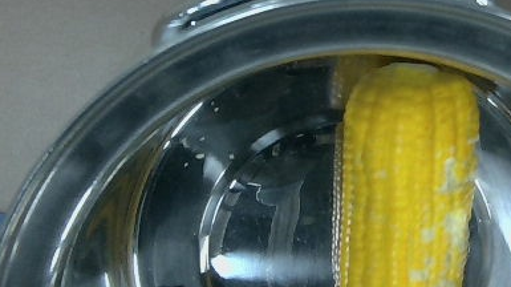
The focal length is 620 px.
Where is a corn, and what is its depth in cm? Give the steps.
Location: (412, 114)
Endpoints: (338, 226), (468, 232)
Apparent size = √((468 - 338)² + (232 - 226)²) = 130 px
True size ≈ 4.9 cm
Depth = focal length × true size / apparent size = 620 × 4.9 / 130 = 23.4 cm
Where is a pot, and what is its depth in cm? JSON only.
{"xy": [190, 178], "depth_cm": 26.7}
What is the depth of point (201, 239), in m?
0.276
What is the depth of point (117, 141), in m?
0.183
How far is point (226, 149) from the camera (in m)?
0.268
